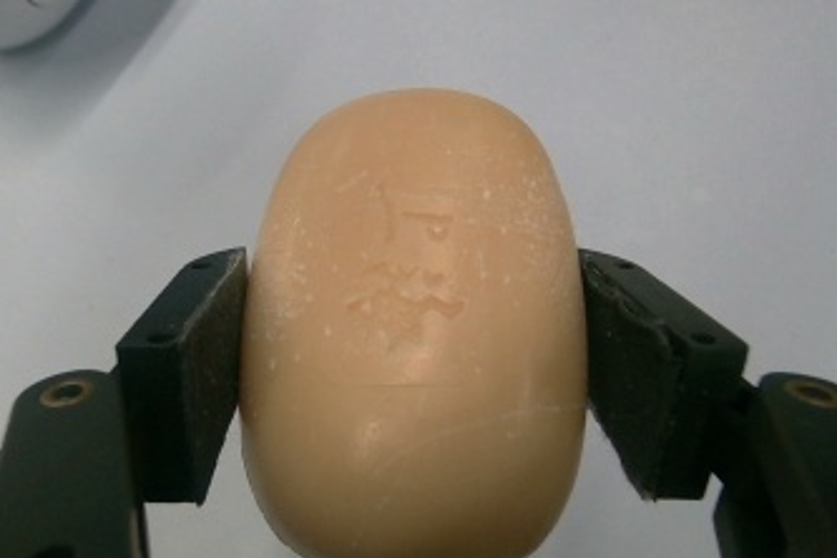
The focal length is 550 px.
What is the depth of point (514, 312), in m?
0.084
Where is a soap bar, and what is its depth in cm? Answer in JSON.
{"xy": [413, 400], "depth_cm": 7.8}
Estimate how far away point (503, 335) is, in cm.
8.2
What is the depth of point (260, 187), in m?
0.200
